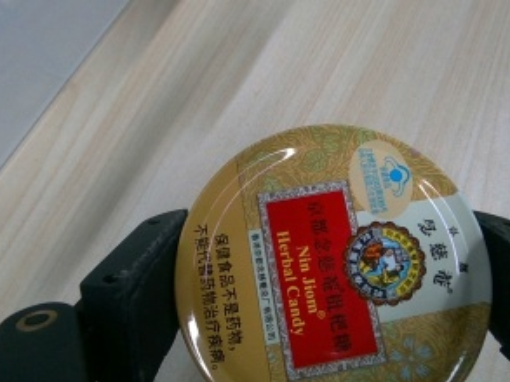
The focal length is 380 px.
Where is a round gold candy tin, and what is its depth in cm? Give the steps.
Location: (335, 286)
Opposite edges: (176, 271), (488, 271)
Size in the image = 488 - 176 = 312 px
True size: about 6.6 cm
Depth = focal length * true size / size in the image = 380 * 6.6 / 312 = 8.0 cm
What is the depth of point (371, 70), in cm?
15.5
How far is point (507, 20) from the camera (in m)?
0.16
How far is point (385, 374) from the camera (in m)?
0.07
